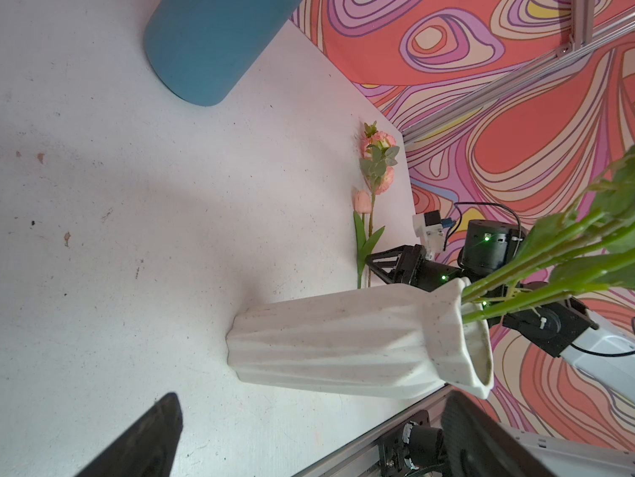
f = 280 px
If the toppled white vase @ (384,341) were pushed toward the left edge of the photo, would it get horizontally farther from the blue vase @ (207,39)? no
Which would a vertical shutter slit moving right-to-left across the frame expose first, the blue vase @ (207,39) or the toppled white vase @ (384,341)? the toppled white vase
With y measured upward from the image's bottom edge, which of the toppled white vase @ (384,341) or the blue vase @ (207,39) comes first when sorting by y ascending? the toppled white vase
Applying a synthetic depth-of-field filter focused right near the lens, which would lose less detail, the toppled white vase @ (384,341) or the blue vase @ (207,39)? the toppled white vase
